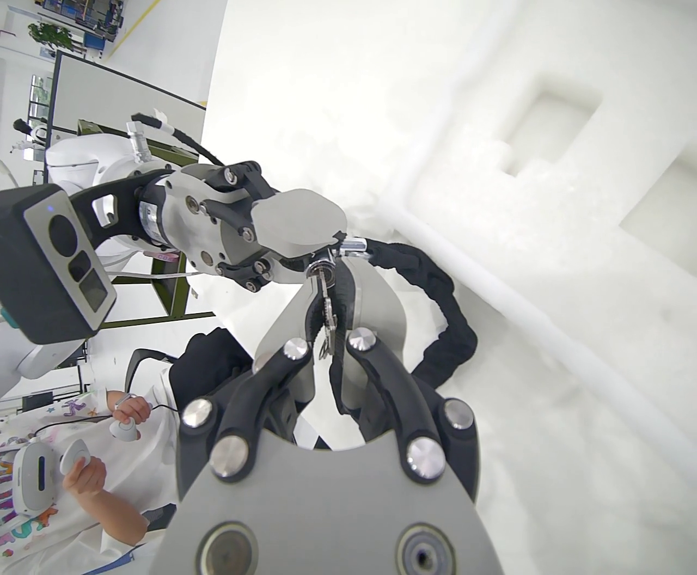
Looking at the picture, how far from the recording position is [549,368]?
0.179 metres

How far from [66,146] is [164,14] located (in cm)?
438.3

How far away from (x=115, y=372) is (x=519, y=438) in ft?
17.195

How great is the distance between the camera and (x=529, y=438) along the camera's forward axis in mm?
189

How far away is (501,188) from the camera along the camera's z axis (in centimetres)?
16.4

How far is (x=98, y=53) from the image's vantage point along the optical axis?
4569mm

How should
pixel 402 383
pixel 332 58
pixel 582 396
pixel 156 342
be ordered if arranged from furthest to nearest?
pixel 156 342, pixel 332 58, pixel 582 396, pixel 402 383

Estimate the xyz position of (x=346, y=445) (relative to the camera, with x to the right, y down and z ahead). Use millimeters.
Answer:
(10, 204, 312)

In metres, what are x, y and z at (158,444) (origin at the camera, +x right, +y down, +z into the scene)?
(-0.476, 0.439, 0.664)

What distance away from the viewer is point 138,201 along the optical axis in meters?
0.183

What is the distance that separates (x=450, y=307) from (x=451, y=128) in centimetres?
13.0

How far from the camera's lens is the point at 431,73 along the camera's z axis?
22.0 centimetres

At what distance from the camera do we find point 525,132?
156 millimetres

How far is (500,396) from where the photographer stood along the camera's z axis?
0.662 ft

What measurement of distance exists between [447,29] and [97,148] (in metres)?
0.315

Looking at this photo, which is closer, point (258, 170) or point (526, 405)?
point (258, 170)

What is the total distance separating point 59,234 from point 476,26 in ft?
1.022

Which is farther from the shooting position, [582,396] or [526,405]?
[526,405]

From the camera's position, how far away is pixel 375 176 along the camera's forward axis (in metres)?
0.264

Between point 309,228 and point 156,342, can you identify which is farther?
point 156,342

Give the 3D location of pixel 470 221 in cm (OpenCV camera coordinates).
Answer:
(9.2, -4.0, 17.8)

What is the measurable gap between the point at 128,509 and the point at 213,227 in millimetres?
799

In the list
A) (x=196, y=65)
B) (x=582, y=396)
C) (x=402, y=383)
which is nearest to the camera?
(x=402, y=383)
